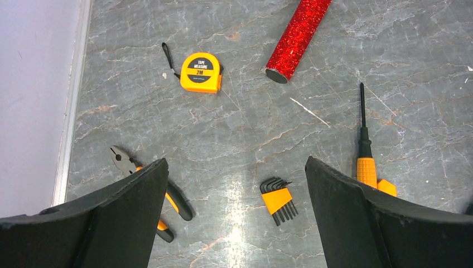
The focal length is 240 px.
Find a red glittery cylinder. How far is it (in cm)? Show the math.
Position in the image: (310, 10)
Edges: (284, 30), (308, 43)
Apparent size = sqrt((308 - 284)**2 + (43 - 30)**2) = 27 px
True size ~ 3.8 cm
Distance from the camera = focal length * true size / apparent size = 240 * 3.8 / 27 = 33.8 cm
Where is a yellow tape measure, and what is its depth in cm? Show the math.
Position in the image: (199, 77)
Edges: (185, 89), (194, 53)
Apparent size = sqrt((194 - 185)**2 + (89 - 53)**2) = 37 px
True size ~ 5.6 cm
Distance from the camera = focal length * true size / apparent size = 240 * 5.6 / 37 = 36.3 cm
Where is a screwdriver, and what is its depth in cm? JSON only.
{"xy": [365, 162], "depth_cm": 30.4}
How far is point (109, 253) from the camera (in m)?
0.081
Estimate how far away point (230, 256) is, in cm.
32.6
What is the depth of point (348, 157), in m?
0.325
